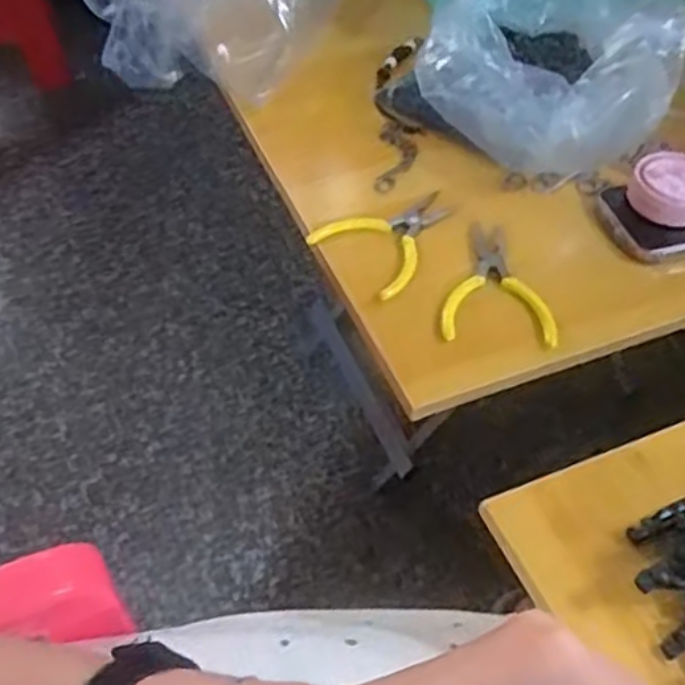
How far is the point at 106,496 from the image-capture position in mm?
987

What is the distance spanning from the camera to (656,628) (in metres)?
0.399

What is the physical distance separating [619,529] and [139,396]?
76.9 cm

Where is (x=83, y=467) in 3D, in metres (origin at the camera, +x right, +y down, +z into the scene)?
(-0.331, 0.158, 1.009)

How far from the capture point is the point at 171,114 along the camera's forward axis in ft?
4.726

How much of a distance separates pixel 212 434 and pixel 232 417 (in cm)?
3.6

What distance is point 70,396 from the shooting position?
106.4 centimetres

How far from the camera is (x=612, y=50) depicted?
2.088 feet

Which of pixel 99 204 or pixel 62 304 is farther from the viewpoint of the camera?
pixel 99 204

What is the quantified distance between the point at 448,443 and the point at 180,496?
335 mm

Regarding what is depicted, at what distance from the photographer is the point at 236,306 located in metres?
1.187

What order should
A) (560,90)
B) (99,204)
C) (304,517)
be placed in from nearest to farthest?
(560,90), (304,517), (99,204)

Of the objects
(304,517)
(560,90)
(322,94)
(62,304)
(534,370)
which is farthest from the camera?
(62,304)

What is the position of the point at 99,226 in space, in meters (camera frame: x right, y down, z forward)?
(-0.388, -0.185, 1.255)

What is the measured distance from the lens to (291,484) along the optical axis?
1.024 m

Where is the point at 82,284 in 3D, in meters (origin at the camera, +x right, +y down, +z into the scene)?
(-0.391, -0.087, 1.179)

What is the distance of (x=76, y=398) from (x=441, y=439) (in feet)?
1.587

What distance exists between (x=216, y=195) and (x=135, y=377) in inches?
15.30

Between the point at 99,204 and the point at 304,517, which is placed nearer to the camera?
the point at 304,517

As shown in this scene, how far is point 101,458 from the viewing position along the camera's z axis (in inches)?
39.96

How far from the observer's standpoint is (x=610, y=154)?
0.648 m

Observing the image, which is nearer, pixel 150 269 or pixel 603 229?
pixel 603 229

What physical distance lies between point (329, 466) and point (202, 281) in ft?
1.180
